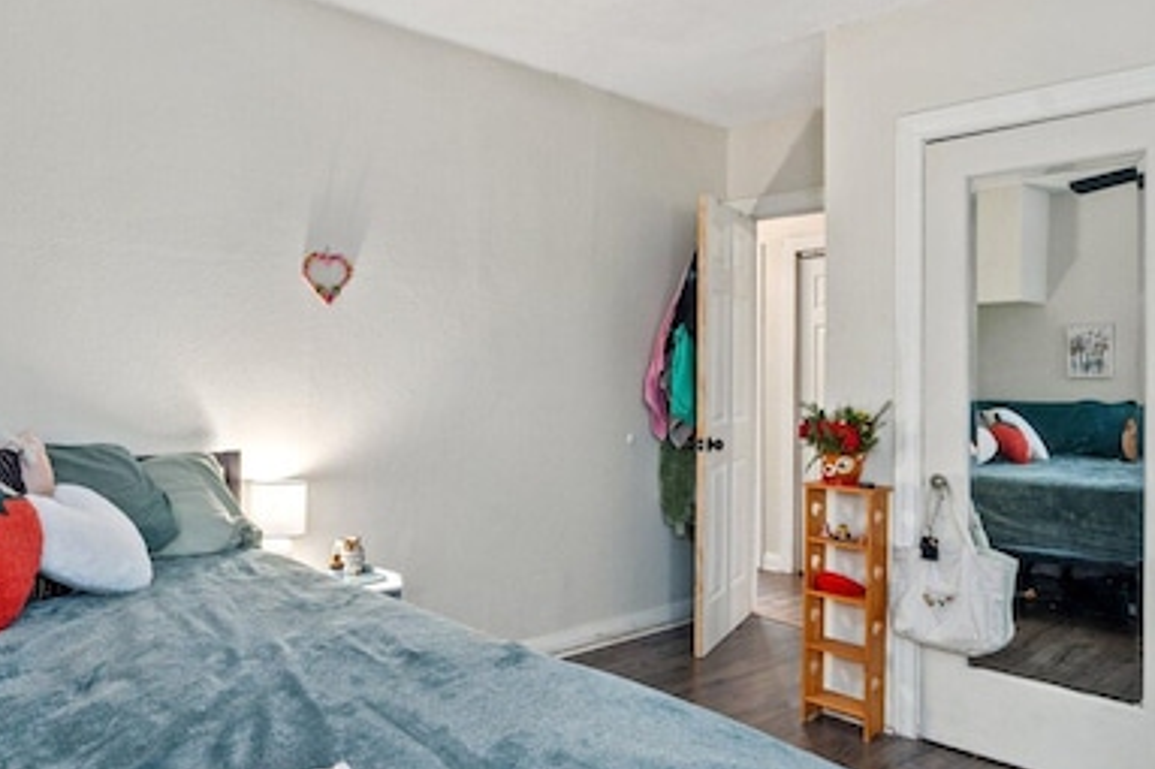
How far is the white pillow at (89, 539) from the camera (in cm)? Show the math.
Opposite edges: (40, 559), (152, 560)
Physical span ≈ 26.1 cm
Apparent span = √((152 - 40)² + (560 - 559)²) = 112 px
Focal length ≈ 900 px
Depth = focal length × physical span / apparent span = 900 × 26.1 / 112 = 209.7 cm
